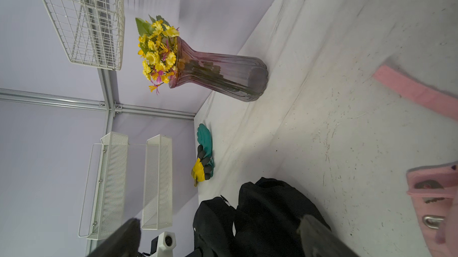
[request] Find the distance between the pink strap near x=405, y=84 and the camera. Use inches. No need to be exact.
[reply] Approximately 8 in.
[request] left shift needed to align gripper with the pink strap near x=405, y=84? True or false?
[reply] False.
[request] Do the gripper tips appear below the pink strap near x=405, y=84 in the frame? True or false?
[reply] True.
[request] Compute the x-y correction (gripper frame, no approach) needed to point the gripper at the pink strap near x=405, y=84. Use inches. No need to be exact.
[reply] Right 8 in / up 2 in.
